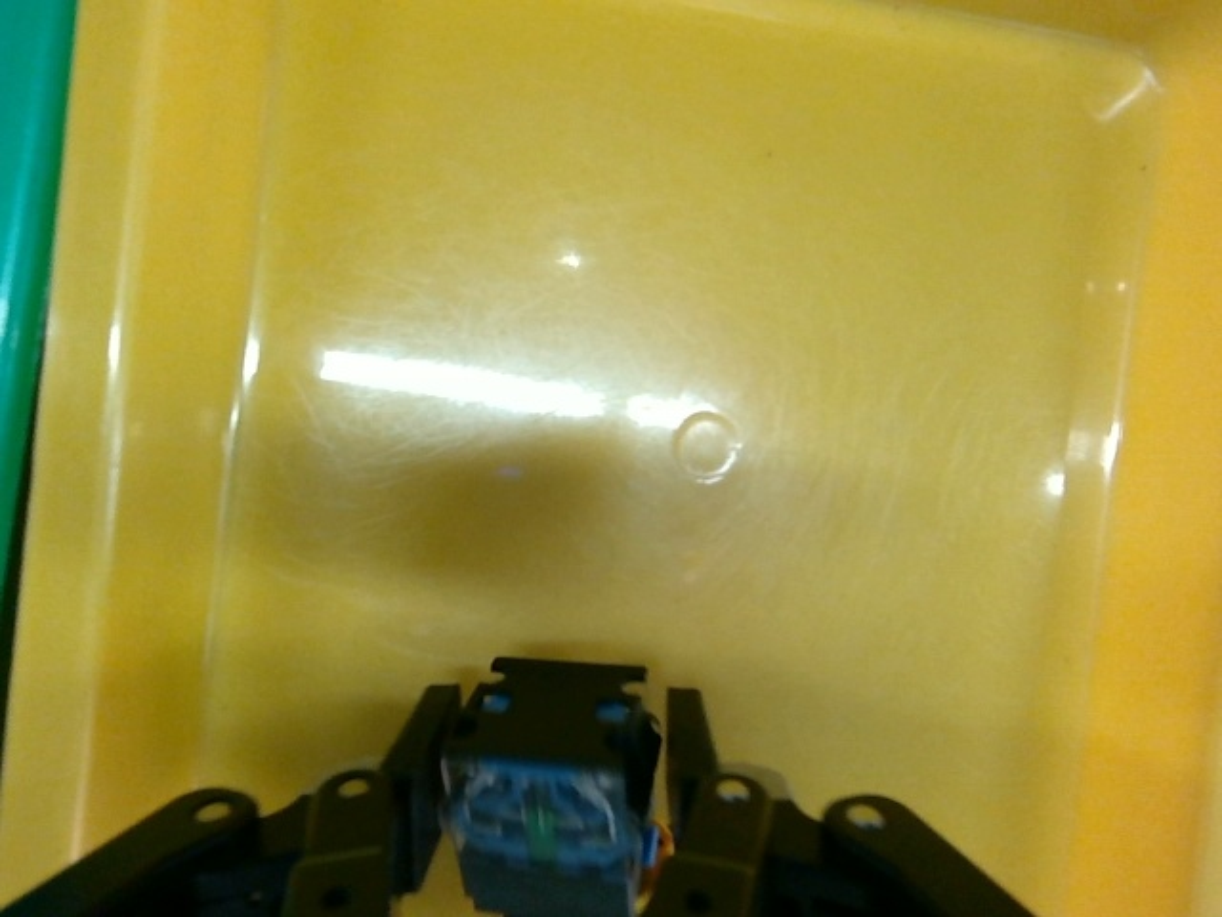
Depth of the button from the viewer (cm)?
Answer: ~17.8 centimetres.
How wide is the button, so I know how far to open the claw (cm)?
Answer: ~1.6 centimetres.
